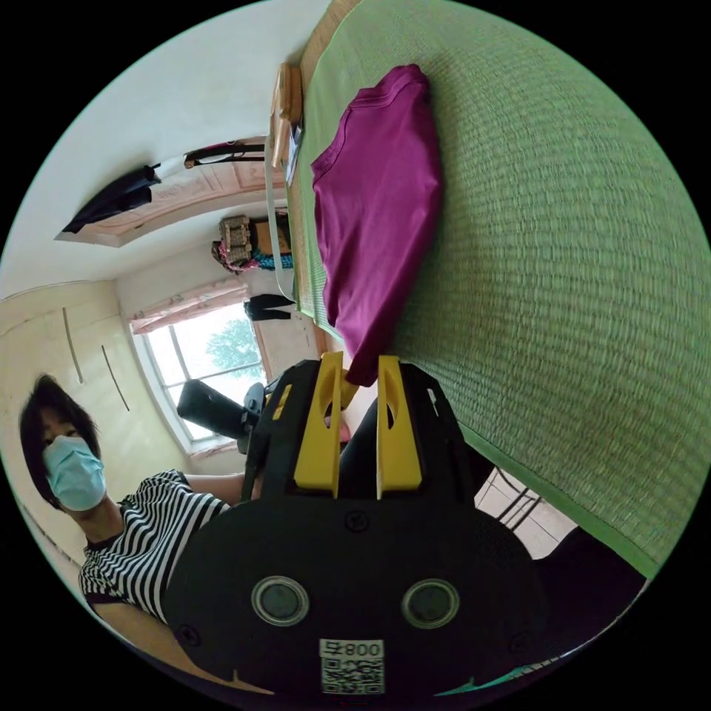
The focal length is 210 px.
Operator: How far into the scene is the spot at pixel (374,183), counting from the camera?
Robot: about 233 millimeters
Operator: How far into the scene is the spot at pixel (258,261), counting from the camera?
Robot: about 2616 millimeters
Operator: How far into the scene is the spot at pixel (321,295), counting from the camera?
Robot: about 674 millimeters
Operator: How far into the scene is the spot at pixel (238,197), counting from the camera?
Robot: about 1760 millimeters
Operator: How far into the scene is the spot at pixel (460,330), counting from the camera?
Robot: about 193 millimeters
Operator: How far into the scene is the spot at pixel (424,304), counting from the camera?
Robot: about 233 millimeters
